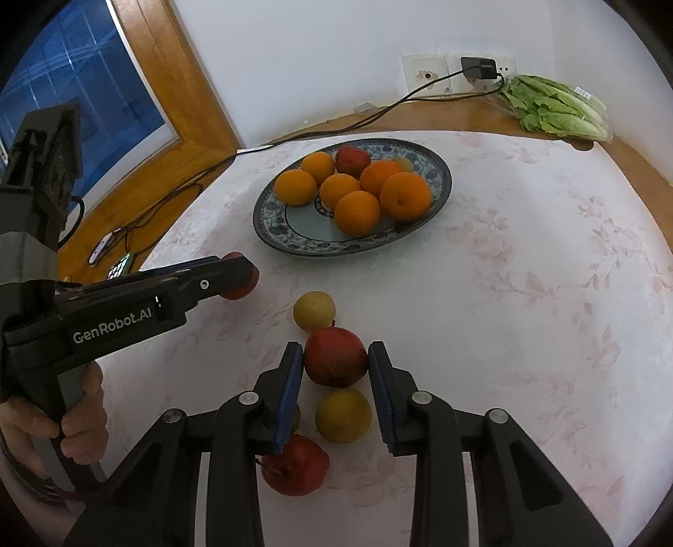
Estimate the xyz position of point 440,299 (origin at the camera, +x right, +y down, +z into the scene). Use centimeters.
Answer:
(6.0, 0.9, 14.5)

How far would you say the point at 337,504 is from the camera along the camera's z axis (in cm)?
9.3

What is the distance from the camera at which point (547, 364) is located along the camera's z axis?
10.1 cm

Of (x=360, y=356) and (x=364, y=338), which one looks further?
(x=364, y=338)

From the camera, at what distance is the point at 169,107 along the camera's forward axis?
30.3 centimetres

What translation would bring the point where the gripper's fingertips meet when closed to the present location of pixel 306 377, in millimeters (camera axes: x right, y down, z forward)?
(-19, 16, 8)

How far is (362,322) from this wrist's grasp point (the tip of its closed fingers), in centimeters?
2.8

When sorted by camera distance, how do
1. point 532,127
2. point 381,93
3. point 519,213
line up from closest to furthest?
point 519,213
point 532,127
point 381,93

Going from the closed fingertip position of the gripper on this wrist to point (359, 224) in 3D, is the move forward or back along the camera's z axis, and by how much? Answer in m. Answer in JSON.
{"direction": "forward", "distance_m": 0.041}

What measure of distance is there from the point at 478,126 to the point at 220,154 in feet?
1.42

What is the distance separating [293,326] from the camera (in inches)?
6.32

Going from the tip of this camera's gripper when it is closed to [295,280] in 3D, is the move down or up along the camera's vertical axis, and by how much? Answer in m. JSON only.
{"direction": "up", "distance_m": 0.039}

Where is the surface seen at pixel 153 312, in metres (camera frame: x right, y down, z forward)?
(-0.068, 0.011, 0.078)

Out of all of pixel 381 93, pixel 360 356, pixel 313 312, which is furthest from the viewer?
pixel 381 93

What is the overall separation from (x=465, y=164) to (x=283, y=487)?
0.29 metres

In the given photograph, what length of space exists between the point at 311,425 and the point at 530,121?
0.44 metres

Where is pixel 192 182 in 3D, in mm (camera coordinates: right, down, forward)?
(-275, -192, 410)

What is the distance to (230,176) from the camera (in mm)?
345

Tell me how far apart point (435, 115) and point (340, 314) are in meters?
0.35

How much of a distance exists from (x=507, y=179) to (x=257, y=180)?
11.22 inches

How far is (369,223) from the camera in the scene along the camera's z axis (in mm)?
170

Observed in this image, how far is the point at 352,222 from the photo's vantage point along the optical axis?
170mm

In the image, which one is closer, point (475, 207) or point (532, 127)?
point (475, 207)

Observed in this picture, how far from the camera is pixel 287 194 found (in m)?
0.21

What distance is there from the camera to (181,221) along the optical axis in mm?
304

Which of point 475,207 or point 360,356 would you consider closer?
point 360,356

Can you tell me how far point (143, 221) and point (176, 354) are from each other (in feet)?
1.28
